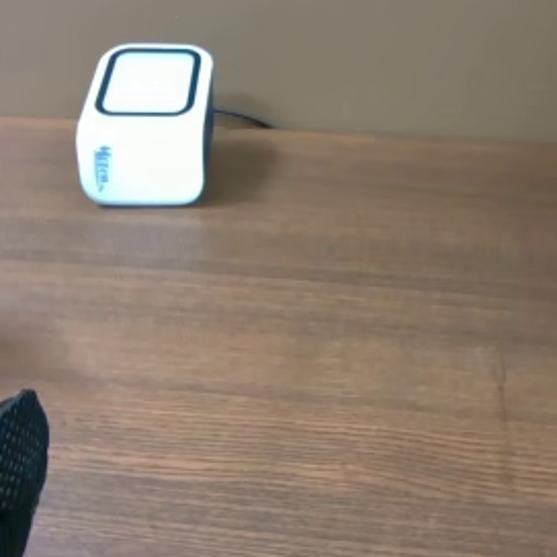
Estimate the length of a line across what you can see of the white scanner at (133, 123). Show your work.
Actual span ≈ 9.4 cm
Opposite edges: (78, 123), (211, 123)
Span in pixels = 211 − 78 = 133 px
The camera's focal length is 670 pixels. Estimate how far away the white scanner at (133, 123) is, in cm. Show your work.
Depth = focal length × actual span ÷ span in pixels = 670 × 9.4 ÷ 133 = 47.4 cm
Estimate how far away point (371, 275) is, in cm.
43.0
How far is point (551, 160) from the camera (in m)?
0.598
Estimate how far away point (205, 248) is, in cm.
44.9
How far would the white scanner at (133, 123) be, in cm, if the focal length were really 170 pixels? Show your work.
Depth = focal length × actual span ÷ span in pixels = 170 × 9.4 ÷ 133 = 12.0 cm
